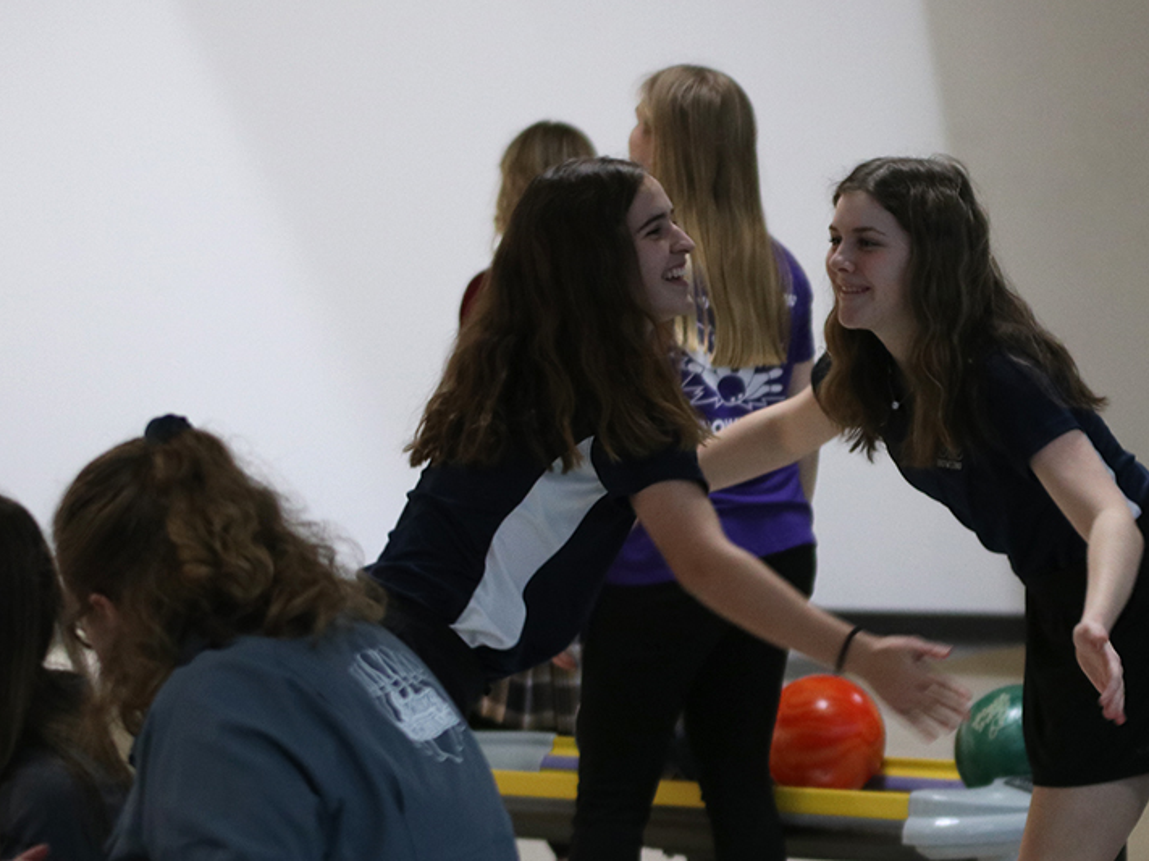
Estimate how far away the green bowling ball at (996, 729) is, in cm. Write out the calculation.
Edges: (992, 690), (992, 782)
Actual span ≈ 12.9 cm
Apparent span = 782 - 690 = 92 px
Focal length ≈ 6460 px
Distance = focal length · actual span / apparent span = 6460 · 12.9 / 92 = 905.8 cm
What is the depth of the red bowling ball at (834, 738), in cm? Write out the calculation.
Edges: (772, 733), (885, 733)
Actual span ≈ 15.9 cm
Apparent span = 885 - 772 = 113 px
Distance = focal length · actual span / apparent span = 6460 · 15.9 / 113 = 909.0 cm
